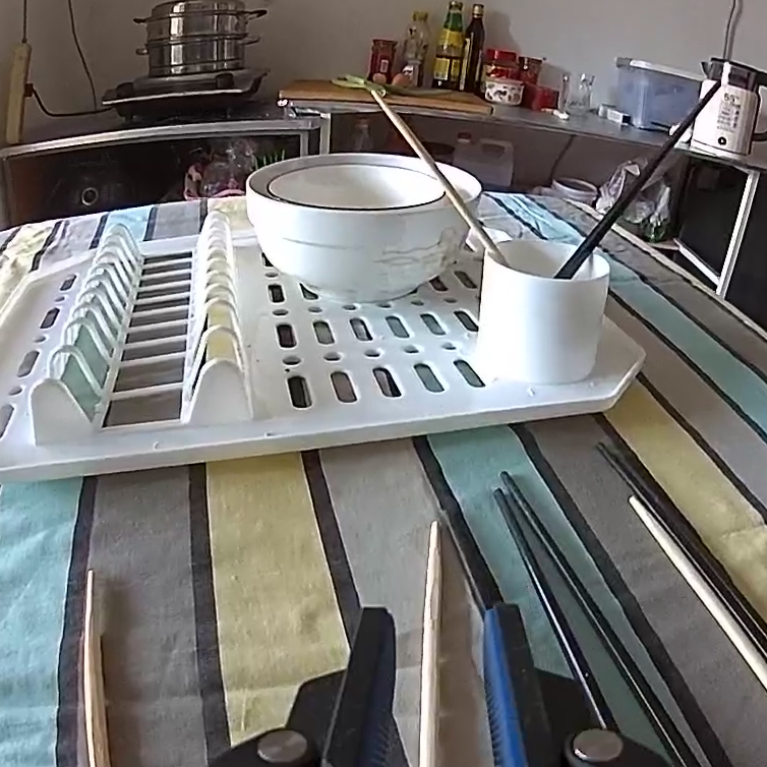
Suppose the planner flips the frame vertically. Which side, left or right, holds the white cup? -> right
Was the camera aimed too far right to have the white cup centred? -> no
